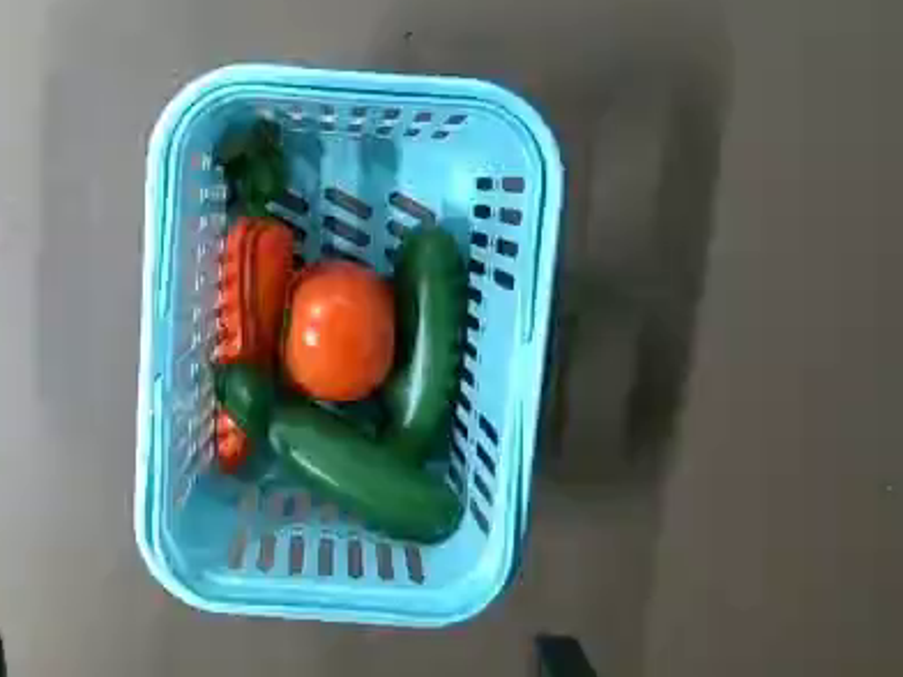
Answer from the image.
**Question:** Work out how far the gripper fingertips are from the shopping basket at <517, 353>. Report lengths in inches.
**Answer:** 12.1 in

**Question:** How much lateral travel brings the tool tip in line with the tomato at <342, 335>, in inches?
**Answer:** 0.7 in right

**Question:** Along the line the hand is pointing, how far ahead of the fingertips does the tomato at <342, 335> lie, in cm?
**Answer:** 36.1 cm

